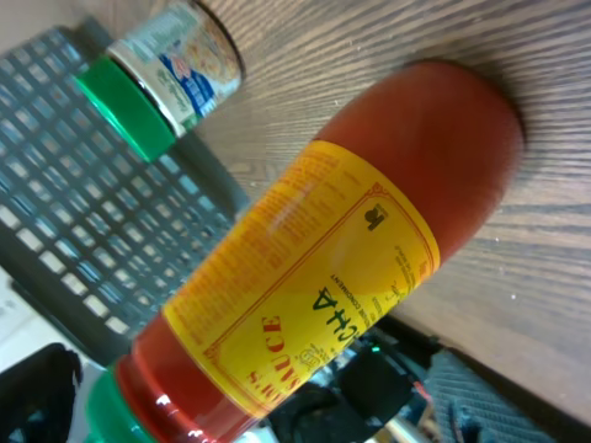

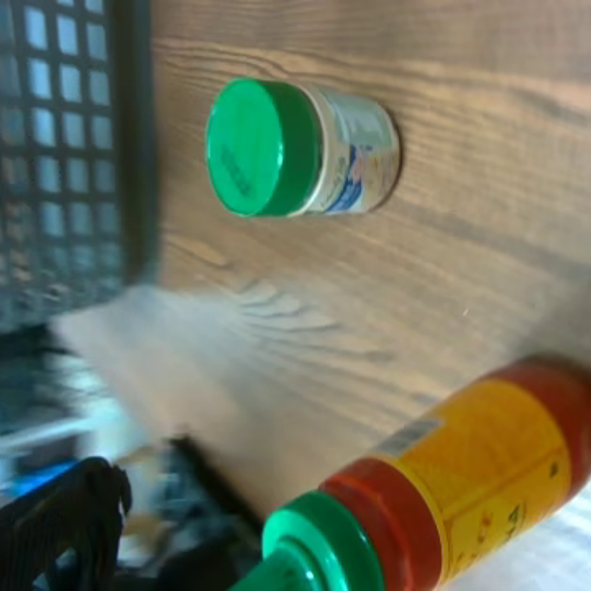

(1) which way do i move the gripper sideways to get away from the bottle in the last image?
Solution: left
